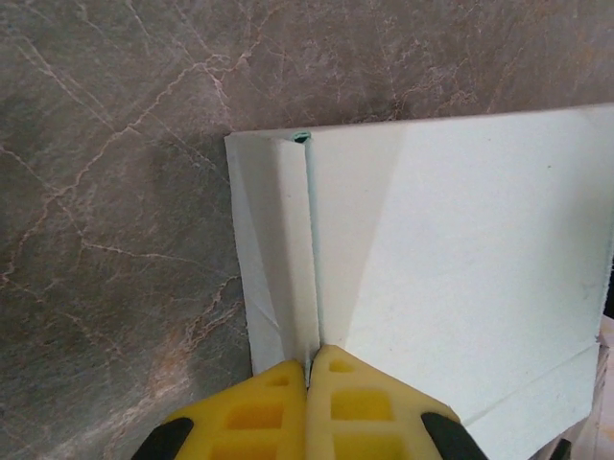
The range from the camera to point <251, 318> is 0.120 meters.
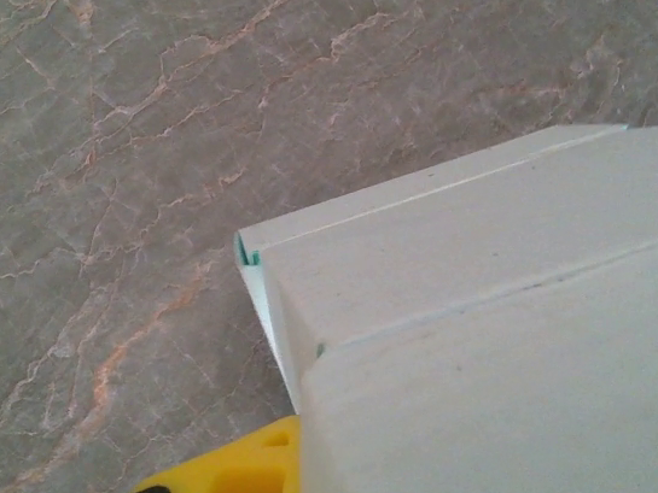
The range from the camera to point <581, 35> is 0.268 meters.
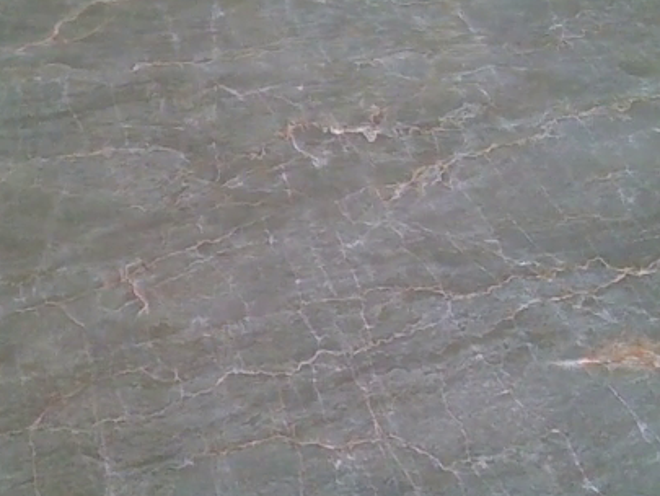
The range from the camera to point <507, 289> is 0.209 meters.
